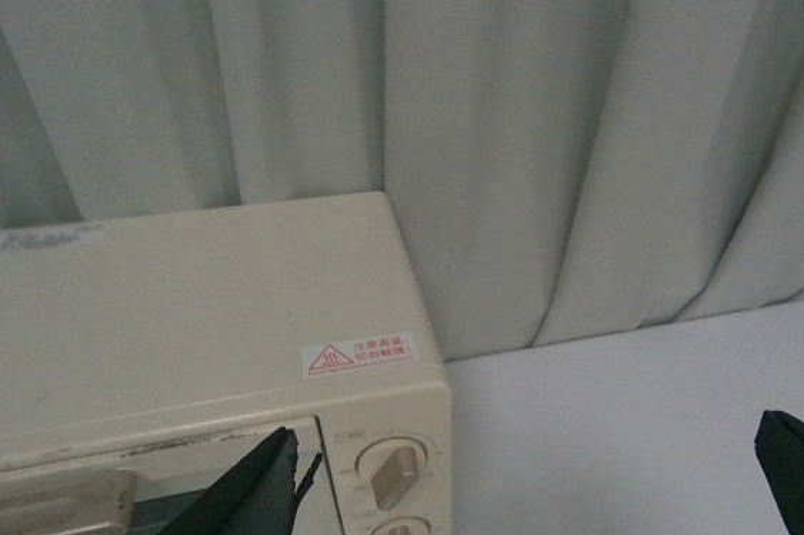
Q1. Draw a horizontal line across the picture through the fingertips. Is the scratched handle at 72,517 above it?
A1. No.

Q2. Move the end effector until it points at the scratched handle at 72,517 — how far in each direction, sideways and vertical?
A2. 6.5 inches left, then 4.7 inches down.

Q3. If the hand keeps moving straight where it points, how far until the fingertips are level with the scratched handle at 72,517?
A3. 3.1 inches.

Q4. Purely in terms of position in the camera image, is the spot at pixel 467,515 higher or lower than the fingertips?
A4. Lower.

